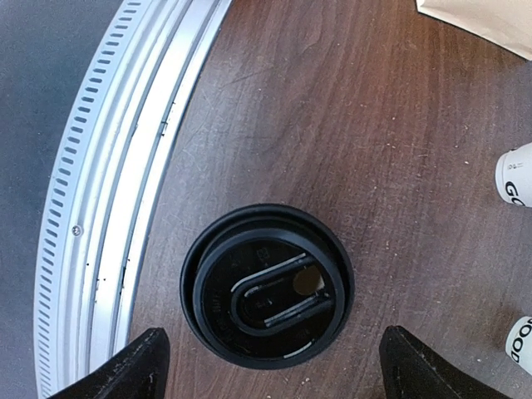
Is pulling the paper cup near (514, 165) to the right in the photo a way to move it away from the black lid? -> Yes.
Would the test x > width / 2 evaluate to true for the paper cup? -> Yes.
To stretch a string straight from the camera to one object, which needs the shorter string, the paper cup or the black lid? -> The black lid.
Suppose a sound pulse were emitted from the camera. Which would it hit sooner, the paper cup or the black lid? -> The black lid.
Scanning the photo from top to bottom, do you reach the paper cup before the black lid? -> Yes.
